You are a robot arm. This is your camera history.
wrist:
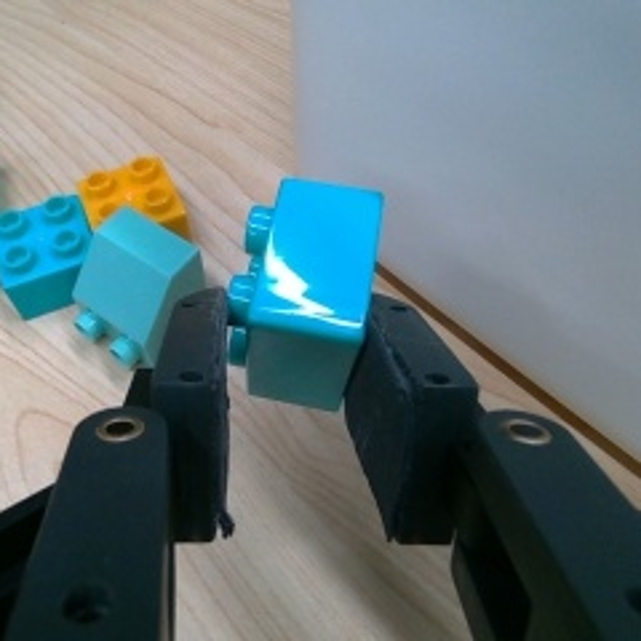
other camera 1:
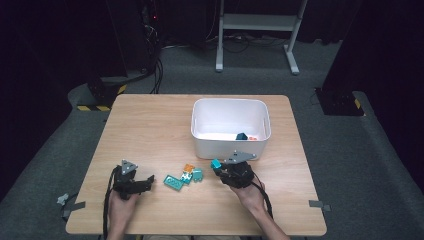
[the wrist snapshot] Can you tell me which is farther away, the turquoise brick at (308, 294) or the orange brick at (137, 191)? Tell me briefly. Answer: The orange brick, by depth.
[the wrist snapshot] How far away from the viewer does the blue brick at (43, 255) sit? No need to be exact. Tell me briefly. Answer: 187 mm, roughly.
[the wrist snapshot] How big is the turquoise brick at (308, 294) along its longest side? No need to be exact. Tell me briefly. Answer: Around 43 mm, longest side.
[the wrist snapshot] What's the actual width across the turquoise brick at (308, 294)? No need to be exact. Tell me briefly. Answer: About 19 mm across.
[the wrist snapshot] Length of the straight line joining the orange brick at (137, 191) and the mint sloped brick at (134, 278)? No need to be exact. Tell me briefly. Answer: Best guess: 45 mm.
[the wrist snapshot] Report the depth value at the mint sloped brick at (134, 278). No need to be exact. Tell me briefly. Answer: The mint sloped brick at (134, 278) sits about 168 mm away.
